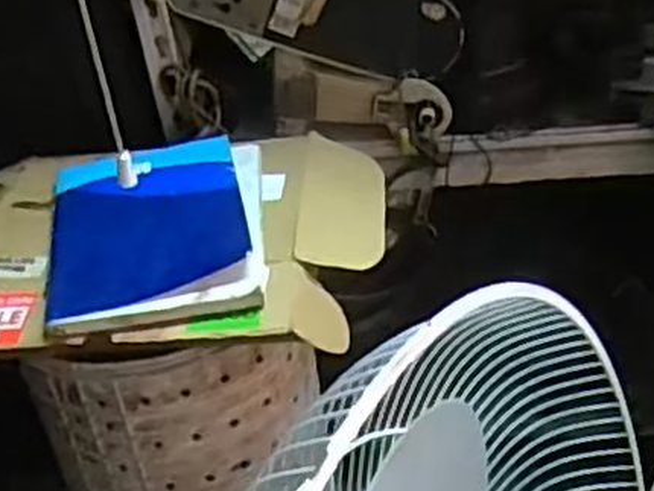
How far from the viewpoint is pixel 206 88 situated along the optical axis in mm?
852

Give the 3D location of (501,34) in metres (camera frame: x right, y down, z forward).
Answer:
(0.164, -0.200, 0.862)

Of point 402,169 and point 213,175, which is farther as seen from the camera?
point 402,169

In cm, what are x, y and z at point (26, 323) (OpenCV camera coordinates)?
(-20.9, 5.4, 65.3)

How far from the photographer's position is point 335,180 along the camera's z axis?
760mm

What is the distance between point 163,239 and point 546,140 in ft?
1.261

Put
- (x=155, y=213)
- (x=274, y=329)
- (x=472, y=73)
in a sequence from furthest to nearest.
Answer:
1. (x=472, y=73)
2. (x=155, y=213)
3. (x=274, y=329)

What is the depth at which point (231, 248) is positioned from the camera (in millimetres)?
674

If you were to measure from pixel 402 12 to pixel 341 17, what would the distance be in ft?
0.181

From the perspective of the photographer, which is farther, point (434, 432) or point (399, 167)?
point (399, 167)

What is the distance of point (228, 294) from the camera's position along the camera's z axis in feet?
2.085

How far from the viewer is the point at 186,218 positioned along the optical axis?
711 millimetres

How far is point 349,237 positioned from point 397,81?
20.9 centimetres

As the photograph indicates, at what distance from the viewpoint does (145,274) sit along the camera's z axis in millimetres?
659

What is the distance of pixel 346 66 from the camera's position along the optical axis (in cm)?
85.7

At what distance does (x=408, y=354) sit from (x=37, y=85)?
0.699 m

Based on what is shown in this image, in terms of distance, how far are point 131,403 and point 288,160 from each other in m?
0.238

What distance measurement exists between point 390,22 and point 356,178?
6.45 inches

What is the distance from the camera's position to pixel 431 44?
2.757 ft

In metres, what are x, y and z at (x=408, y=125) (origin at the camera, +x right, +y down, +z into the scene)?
(0.075, -0.111, 0.851)

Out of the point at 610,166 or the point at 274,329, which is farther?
the point at 610,166

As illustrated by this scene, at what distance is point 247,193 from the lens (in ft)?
2.411

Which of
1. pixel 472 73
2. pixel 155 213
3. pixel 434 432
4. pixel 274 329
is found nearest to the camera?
pixel 434 432
